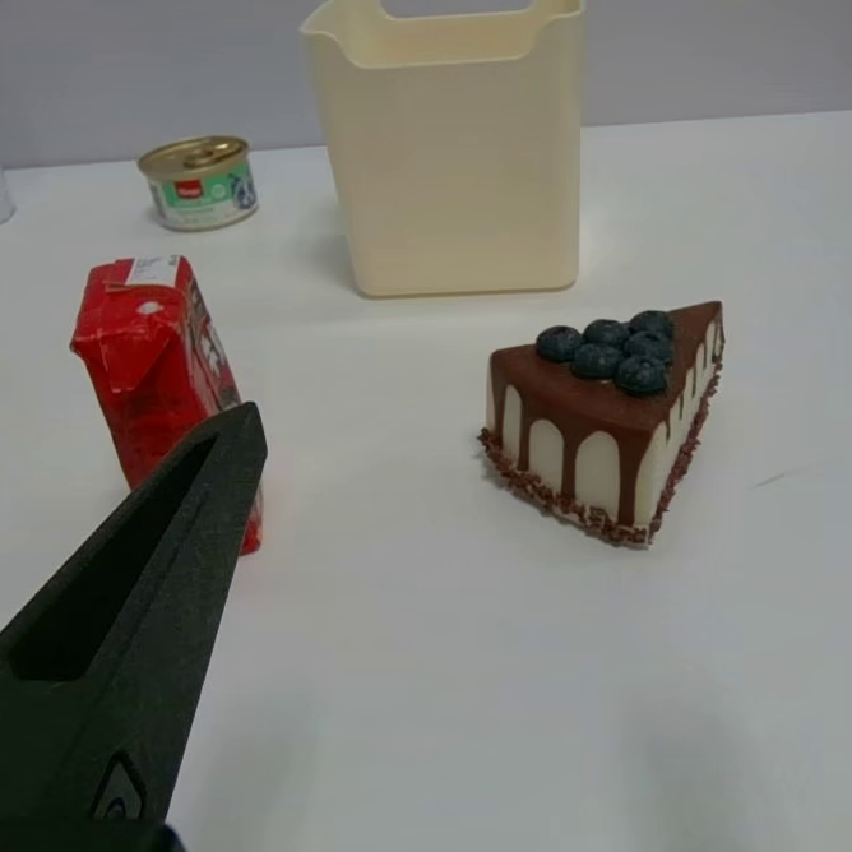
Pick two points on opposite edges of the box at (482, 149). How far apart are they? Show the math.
Real size ≈ 11.3 cm
Endpoints: (328, 149), (579, 149)
Size in pixels = 579 - 328 = 251 px
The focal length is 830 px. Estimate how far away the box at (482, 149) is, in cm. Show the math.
Distance from the camera = focal length · real size / size in pixels = 830 · 11.3 / 251 = 37.4 cm
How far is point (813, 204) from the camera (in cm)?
48.2
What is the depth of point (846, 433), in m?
0.311
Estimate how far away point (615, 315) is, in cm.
39.3
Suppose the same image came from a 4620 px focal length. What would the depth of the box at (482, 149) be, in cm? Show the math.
Distance from the camera = focal length · real size / size in pixels = 4620 · 11.3 / 251 = 208.0 cm
